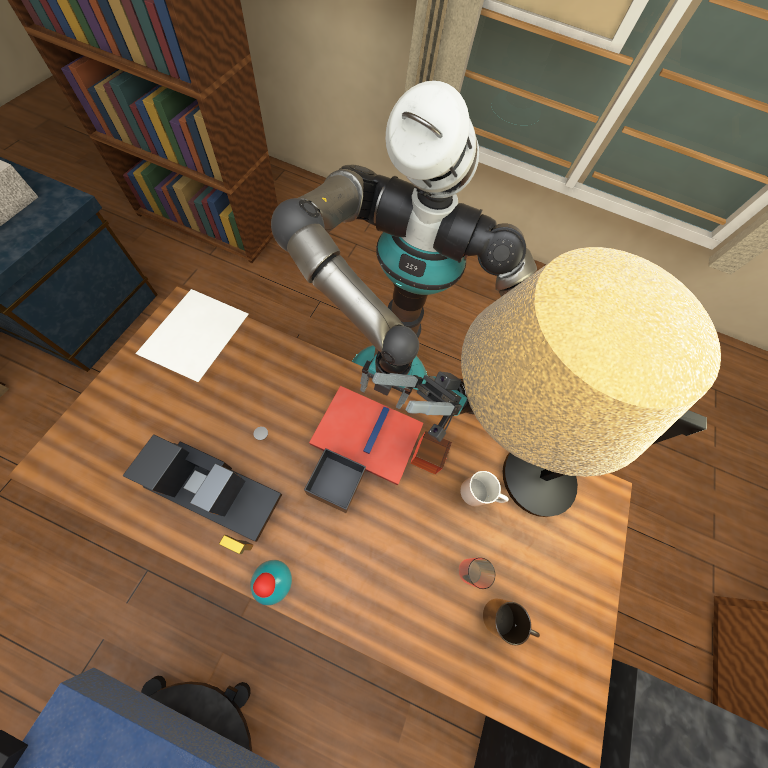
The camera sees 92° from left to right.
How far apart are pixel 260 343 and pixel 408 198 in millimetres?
659

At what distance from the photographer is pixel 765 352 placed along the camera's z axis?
2.399m

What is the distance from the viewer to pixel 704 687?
1.575 metres

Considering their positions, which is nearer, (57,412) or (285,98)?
(57,412)

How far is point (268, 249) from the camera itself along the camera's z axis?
2322 mm

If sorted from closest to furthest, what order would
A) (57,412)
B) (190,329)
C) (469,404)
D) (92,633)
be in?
(469,404) < (190,329) < (92,633) < (57,412)

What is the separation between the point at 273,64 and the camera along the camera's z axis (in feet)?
7.015

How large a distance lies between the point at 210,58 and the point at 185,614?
2.189 m

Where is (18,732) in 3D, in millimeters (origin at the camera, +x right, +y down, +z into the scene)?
(-1293, 1233, 1298)

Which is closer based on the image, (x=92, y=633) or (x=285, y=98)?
(x=92, y=633)

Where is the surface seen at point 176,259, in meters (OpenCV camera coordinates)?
(-1.252, -0.751, 2.215)

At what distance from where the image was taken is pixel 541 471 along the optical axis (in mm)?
1066

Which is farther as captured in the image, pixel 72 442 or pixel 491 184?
pixel 491 184

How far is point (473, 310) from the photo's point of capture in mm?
2291

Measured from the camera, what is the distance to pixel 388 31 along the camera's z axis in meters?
1.792

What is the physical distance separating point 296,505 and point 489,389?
666mm

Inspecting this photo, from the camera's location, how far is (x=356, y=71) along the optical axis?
1.995 m

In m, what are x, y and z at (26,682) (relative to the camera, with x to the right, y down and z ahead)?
(-1.320, 1.102, 1.355)

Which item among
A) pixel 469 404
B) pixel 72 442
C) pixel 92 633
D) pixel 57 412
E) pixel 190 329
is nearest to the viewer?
pixel 469 404

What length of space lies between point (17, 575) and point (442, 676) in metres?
1.738

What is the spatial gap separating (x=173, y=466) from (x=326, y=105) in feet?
7.575

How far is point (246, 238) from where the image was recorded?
2099 millimetres

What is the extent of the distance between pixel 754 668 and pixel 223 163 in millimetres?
3072
